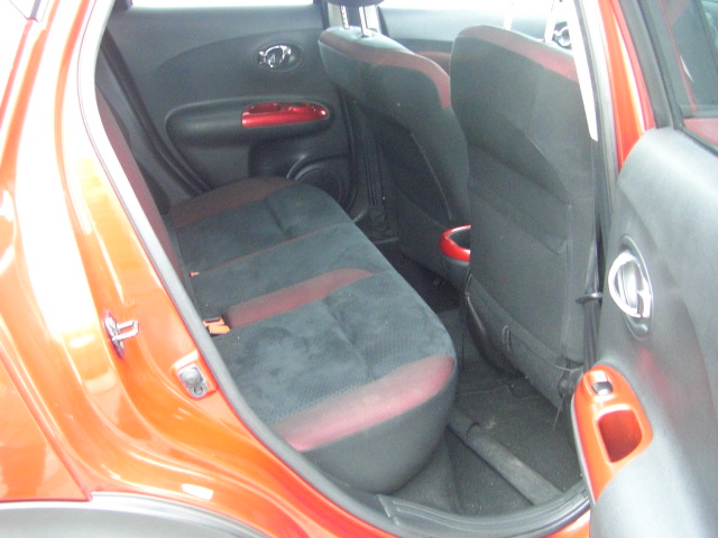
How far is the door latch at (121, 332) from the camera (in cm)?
99.0
